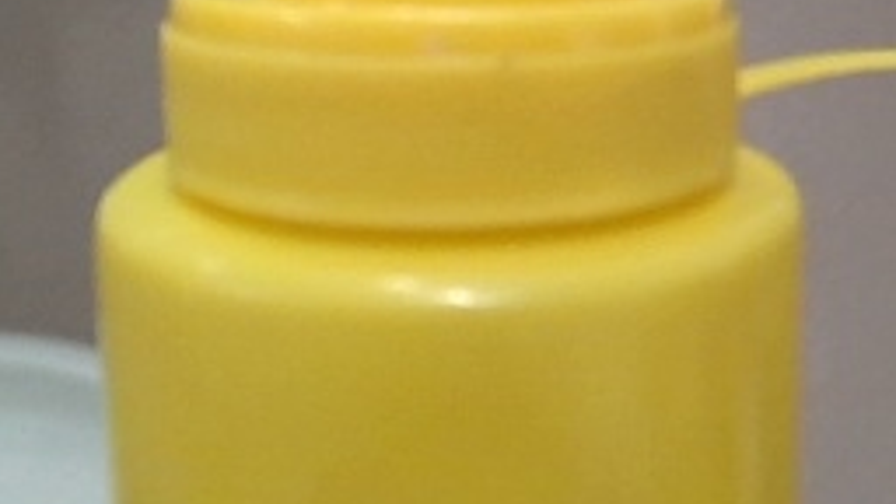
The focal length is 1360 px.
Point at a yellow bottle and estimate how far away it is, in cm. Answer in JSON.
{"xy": [453, 257], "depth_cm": 8.3}
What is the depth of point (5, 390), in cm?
29.0
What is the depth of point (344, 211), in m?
0.083
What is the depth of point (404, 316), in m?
0.080
